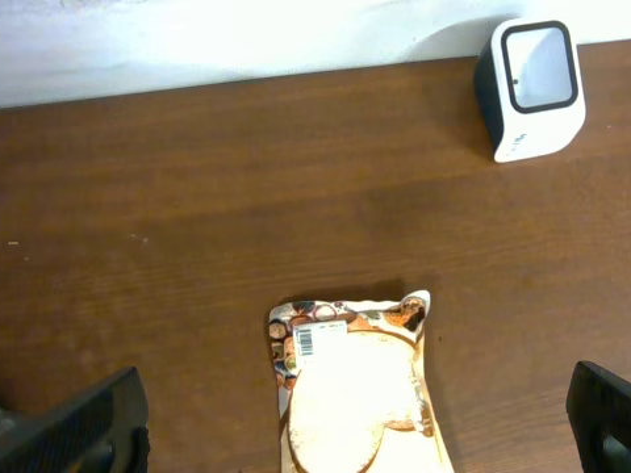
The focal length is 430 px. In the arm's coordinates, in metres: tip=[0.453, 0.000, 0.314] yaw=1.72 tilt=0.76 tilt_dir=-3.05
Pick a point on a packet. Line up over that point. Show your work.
Packet: at (356, 415)
Where the gripper would land: (340, 374)
Gap right in the picture ≈ 0.015 m
Gap up in the picture ≈ -0.036 m
Picture right, in the arm's axes = (cos(yaw), sin(yaw)) = (cos(1.72), sin(1.72)) = (-0.149, 0.989)
Picture up, in the arm's axes = (-sin(yaw), cos(yaw)) = (-0.989, -0.149)
Move = gap right · picture right + gap up · picture up = 0.015 · (-0.149, 0.989) + (-0.036) · (-0.989, -0.149) = (0.033, 0.020) m
New position = tip + move = (0.453, 0.000) + (0.033, 0.020) = (0.486, 0.020) m
Length of the move = √(0.033² + 0.020²) = 0.039 m
Lined up already (within 0.02 m)? 0.039 ≥ 0.02, so no
